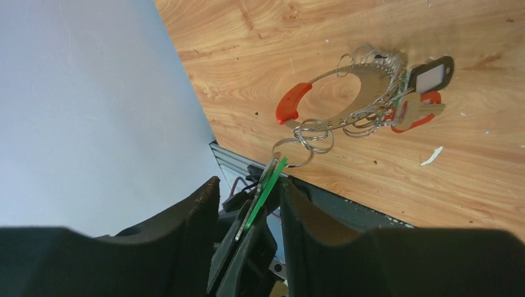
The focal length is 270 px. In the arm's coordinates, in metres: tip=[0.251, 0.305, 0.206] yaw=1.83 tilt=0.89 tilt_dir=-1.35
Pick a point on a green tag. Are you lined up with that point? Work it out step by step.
Green tag: at (267, 187)
Going straight down, the gripper lands at: (420, 68)
Offset right in the picture ≈ 0.010 m, ignoring height (the point only appears left of the landing spot because of the viewpoint)
Offset up in the picture ≈ 0.003 m
Picture right, in the arm's axes = (cos(yaw), sin(yaw)) = (cos(1.83), sin(1.83)) = (-0.256, 0.967)
Picture up, in the arm's axes = (-sin(yaw), cos(yaw)) = (-0.967, -0.256)
Move = offset right × picture right + offset up × picture up = 0.010 × (-0.256, 0.967) + 0.003 × (-0.967, -0.256) = (-0.005, 0.009) m
Target = tip + move = (0.251, 0.305) + (-0.005, 0.009) = (0.246, 0.314) m
Distance to move = √((-0.005)² + 0.009²) = 0.010 m
Lined up (within 0.02 m)? 0.010 < 0.02, so yes
